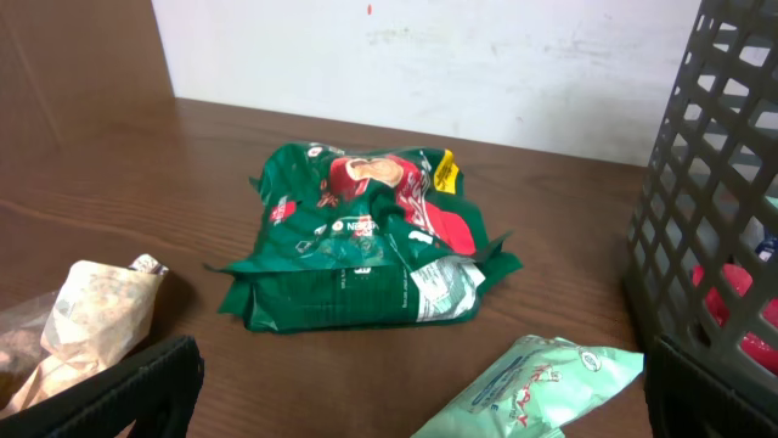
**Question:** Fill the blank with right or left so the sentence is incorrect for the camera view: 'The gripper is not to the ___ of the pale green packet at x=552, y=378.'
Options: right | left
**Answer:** left

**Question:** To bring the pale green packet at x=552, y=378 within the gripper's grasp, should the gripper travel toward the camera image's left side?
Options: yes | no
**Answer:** no

